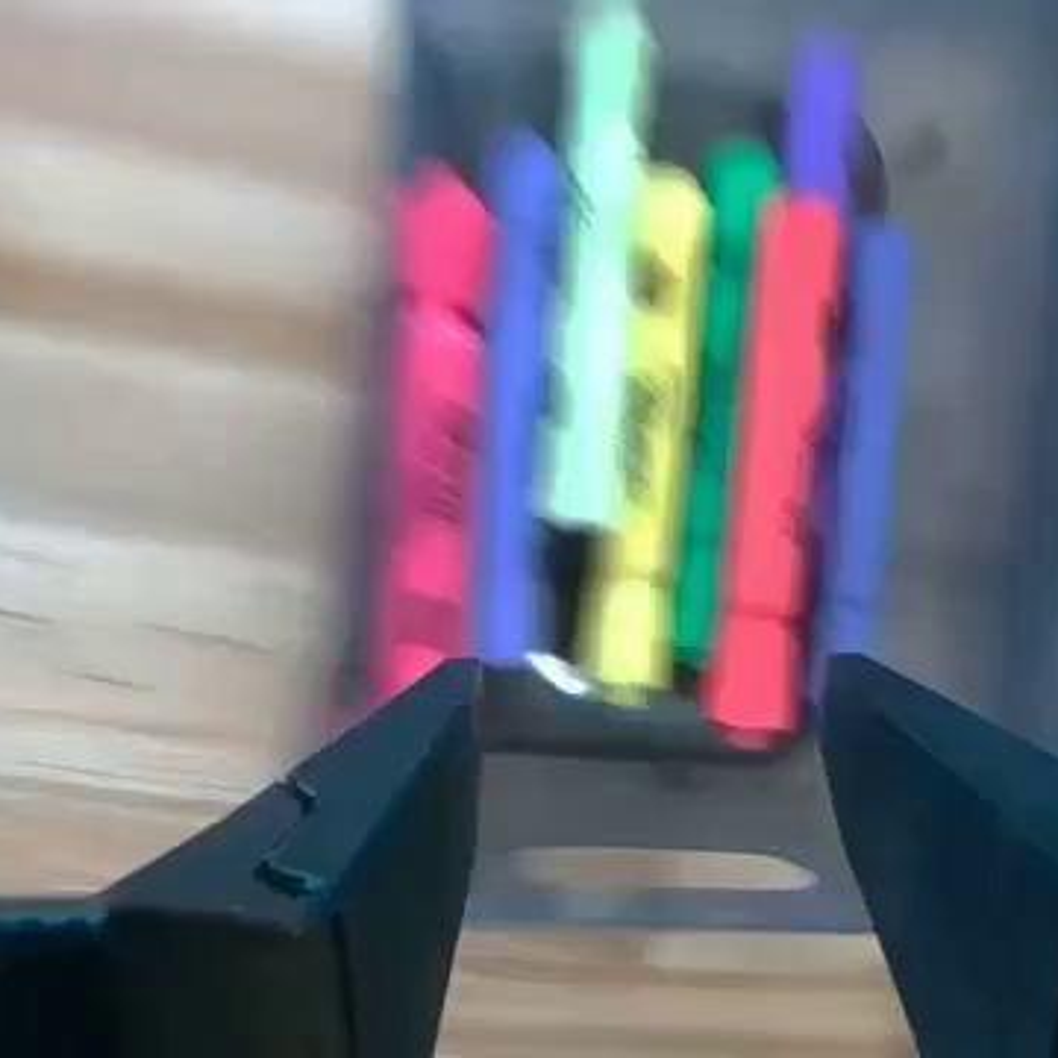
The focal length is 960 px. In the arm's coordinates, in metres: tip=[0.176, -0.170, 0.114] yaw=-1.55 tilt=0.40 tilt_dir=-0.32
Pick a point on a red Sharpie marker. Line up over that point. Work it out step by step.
Red Sharpie marker: pixel (753, 680)
Spot straight below the gripper: (555, 618)
Offset right in the picture ~ 0.042 m
Offset up in the picture ~ -0.013 m
Picture right, in the arm's axes = (cos(yaw), sin(yaw)) = (cos(-1.55), sin(-1.55)) = (0.021, -1.000)
Picture up, in the arm's axes = (-sin(yaw), cos(yaw)) = (1.000, 0.021)
Move = offset right * picture right + offset up * picture up = 0.042 * (0.021, -1.000) + (-0.013) * (1.000, 0.021) = (-0.012, -0.042) m
Target = tip + move = (0.176, -0.170) + (-0.012, -0.042) = (0.164, -0.212) m
Length of the move = sqrt((-0.012)**2 + (-0.042)**2) = 0.044 m
Already lined up (within 0.02 m)? 0.044 >= 0.02, so no
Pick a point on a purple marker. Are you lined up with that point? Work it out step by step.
Purple marker: pixel (527, 166)
Spot straight below the gripper: (555, 618)
Offset right in the picture ~ -0.007 m
Offset up in the picture ~ 0.101 m
Picture right, in the arm's axes = (cos(yaw), sin(yaw)) = (cos(-1.55), sin(-1.55)) = (0.021, -1.000)
Picture up, in the arm's axes = (-sin(yaw), cos(yaw)) = (1.000, 0.021)
Move = offset right * picture right + offset up * picture up = -0.007 * (0.021, -1.000) + 0.101 * (1.000, 0.021) = (0.101, 0.009) m
Target = tip + move = (0.176, -0.170) + (0.101, 0.009) = (0.277, -0.161) m
Length of the move = sqrt(0.101**2 + 0.009**2) = 0.101 m
Lined up (within 0.02 m)? 0.101 >= 0.02, so no
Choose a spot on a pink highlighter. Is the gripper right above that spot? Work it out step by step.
Pink highlighter: pixel (421, 633)
Spot straight below the gripper: (555, 618)
Offset right in the picture ~ -0.029 m
Offset up in the picture ~ -0.003 m
Picture right, in the arm's axes = (cos(yaw), sin(yaw)) = (cos(-1.55), sin(-1.55)) = (0.021, -1.000)
Picture up, in the arm's axes = (-sin(yaw), cos(yaw)) = (1.000, 0.021)
Move = offset right * picture right + offset up * picture up = -0.029 * (0.021, -1.000) + (-0.003) * (1.000, 0.021) = (-0.004, 0.029) m
Target = tip + move = (0.176, -0.170) + (-0.004, 0.029) = (0.172, -0.141) m
Length of the move = sqrt((-0.004)**2 + 0.029**2) = 0.029 m
Lined up (within 0.02 m)? 0.029 >= 0.02, so no
